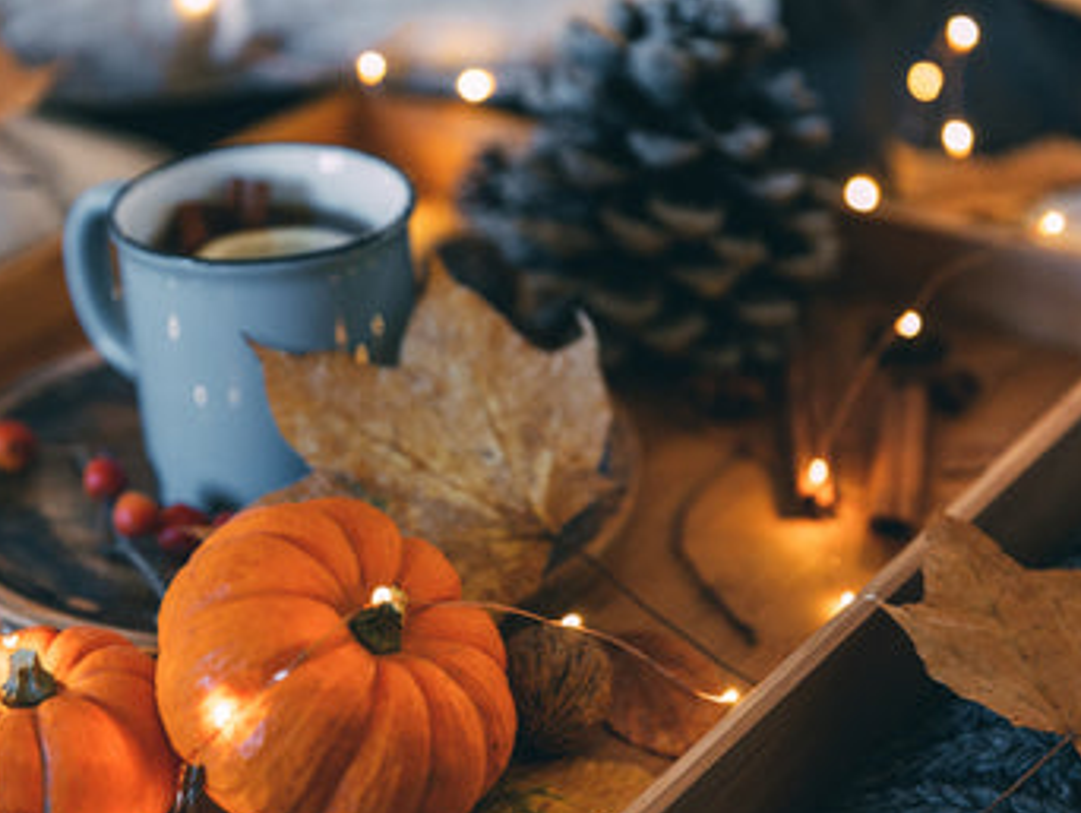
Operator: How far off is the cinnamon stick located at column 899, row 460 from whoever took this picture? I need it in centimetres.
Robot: Maybe 66.8 cm.
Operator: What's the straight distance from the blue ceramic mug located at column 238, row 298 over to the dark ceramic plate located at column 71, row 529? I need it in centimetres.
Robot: Around 10.4 cm, point to point.
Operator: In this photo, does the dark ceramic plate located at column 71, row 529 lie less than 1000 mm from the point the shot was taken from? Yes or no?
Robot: Yes.
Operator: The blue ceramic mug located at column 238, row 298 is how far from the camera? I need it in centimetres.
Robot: Depth: 57.7 cm.
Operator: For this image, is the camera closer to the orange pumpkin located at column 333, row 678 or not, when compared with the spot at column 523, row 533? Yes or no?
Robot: Yes.
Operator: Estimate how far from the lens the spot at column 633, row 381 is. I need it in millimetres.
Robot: 734 mm.
